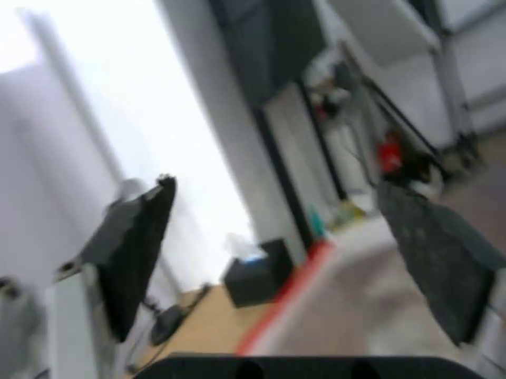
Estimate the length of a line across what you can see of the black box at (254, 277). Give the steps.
Actual size ≈ 22.2 cm
Opposite edges: (227, 291), (291, 259)
Apparent size = √((291 − 227)² + (291 − 259)²) = 72 px
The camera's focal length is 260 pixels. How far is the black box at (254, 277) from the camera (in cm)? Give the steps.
Distance from the camera = focal length × actual size ÷ apparent size = 260 × 22.2 ÷ 72 = 80.2 cm
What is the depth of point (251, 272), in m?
0.79
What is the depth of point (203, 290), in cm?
109.2
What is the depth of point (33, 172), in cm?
114.5
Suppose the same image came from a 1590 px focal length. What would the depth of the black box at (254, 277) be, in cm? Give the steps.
Distance from the camera = focal length × actual size ÷ apparent size = 1590 × 22.2 ÷ 72 = 490.2 cm
